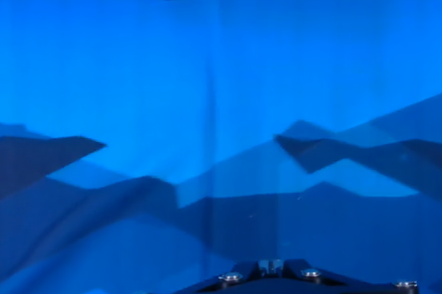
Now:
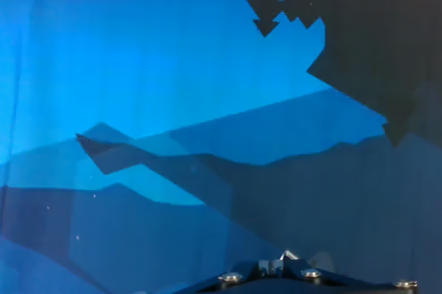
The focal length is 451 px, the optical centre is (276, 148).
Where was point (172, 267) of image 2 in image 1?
[393, 262]
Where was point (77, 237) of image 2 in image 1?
[288, 242]
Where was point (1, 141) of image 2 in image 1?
[195, 151]
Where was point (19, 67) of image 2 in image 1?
[205, 71]
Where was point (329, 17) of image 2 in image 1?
out of view
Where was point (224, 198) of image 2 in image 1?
[438, 184]
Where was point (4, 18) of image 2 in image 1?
[182, 22]
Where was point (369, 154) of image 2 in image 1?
out of view
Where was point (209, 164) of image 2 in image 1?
[419, 150]
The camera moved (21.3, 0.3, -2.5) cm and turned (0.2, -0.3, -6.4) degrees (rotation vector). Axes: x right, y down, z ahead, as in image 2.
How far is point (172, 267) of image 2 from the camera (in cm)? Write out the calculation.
Match in image 1: (393, 262)
Lens distortion: small
Without the rotation = (393, 262) rotated by (-0.2, 0.3, 6.4) degrees = (382, 276)
Shift in x = 382 - 172 = 210 px
Pixels from centre = 382 - 276 = 106 px
Depth = (focal length · move right - pixels from centre · move ahead) / shift = (451 · 21.3 - 106 · (-2.5)) / 210 = (9606.3 - (-265)) / 210 = 9871.3 / 210 = 47.0 cm
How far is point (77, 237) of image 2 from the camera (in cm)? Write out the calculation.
Match in image 1: (288, 242)
Lens distortion: small
Without the rotation = (288, 242) rotated by (-0.2, 0.3, 6.4) degrees = (280, 245)
Shift in x = 280 - 77 = 203 px
Pixels from centre = 280 - 276 = 4 px
Depth = (focal length · move right - pixels from centre · move ahead) / shift = (451 · 21.3 - 4 · (-2.5)) / 203 = (9606.3 - (-10)) / 203 = 9616.3 / 203 = 47.4 cm
